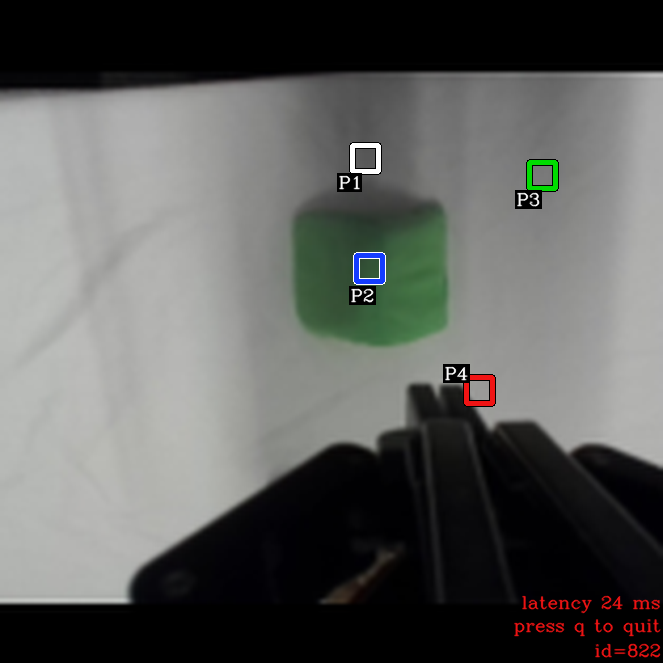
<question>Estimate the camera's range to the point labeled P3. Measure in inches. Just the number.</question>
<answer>13.1</answer>
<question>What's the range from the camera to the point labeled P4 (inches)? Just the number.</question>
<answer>14.3</answer>
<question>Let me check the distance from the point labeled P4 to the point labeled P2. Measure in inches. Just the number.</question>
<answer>5.1</answer>
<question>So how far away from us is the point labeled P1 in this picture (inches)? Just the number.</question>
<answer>12.9</answer>
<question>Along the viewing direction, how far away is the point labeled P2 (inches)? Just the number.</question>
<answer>12.1</answer>
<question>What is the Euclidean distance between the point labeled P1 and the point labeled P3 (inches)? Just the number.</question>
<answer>4.6</answer>
